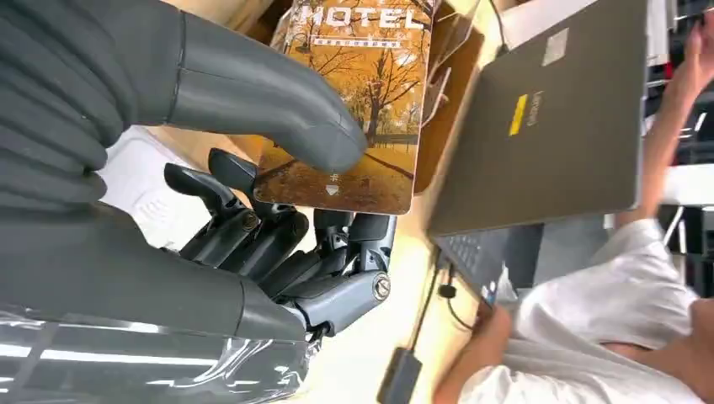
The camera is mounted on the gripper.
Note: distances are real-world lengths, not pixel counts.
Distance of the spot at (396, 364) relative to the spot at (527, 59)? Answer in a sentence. The spot at (396, 364) lies at a distance from the spot at (527, 59) of about 47.1 cm.
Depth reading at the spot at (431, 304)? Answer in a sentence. In this image, the depth of the spot at (431, 304) is roughly 50.4 cm.
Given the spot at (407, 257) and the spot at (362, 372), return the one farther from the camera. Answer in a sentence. Looking at the spot at (407, 257) and the spot at (362, 372), the one further back is the spot at (407, 257).
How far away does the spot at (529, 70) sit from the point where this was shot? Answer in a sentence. The distance from the camera to the spot at (529, 70) comes out to 52.1 cm.
